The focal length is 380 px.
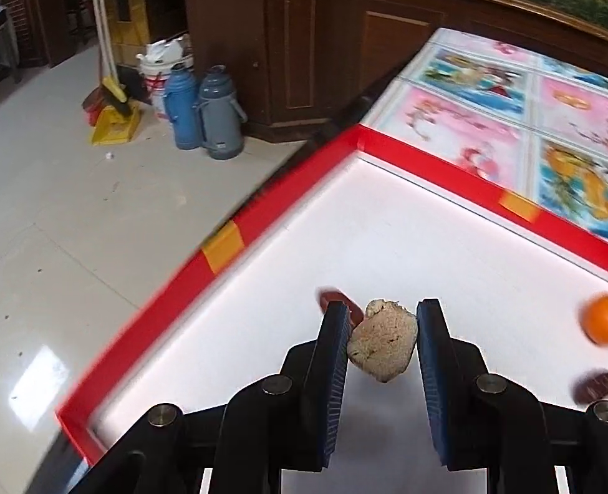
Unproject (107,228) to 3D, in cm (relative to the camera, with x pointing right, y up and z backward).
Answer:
(-80.3, 5.9, -145.0)

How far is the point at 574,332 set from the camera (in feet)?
0.65

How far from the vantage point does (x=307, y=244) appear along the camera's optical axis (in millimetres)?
250

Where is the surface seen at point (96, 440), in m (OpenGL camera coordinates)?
(-0.113, -0.099, -0.166)

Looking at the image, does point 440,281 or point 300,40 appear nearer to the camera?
point 440,281

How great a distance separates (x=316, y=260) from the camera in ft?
0.80

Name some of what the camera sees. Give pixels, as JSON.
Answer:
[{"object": "rough beige chunk", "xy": [382, 342]}]

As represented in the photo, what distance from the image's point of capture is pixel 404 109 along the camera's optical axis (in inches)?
14.49

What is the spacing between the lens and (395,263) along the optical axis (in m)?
0.24

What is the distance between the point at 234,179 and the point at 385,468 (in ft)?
4.92

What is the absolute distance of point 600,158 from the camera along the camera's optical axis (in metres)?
0.33

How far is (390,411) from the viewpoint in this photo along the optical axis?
7.02 inches

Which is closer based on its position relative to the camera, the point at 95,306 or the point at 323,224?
the point at 323,224

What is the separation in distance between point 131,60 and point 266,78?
1.02m

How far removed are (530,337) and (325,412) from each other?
17.7 cm

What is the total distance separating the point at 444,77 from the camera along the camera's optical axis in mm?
423

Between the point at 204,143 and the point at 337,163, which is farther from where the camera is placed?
the point at 204,143

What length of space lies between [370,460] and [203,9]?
5.364 feet
